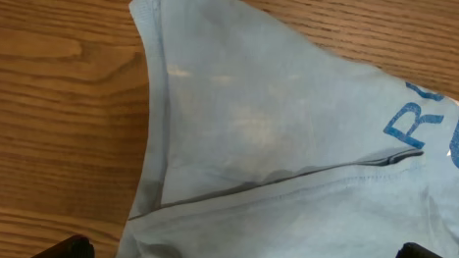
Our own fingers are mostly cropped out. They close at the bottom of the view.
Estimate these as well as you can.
[request] right shift needed to reach the T-shirt at <318, 165>?
[reply] Yes
[request] tcp to the T-shirt at <318, 165> along the approach axis, how far
[reply] 118 mm
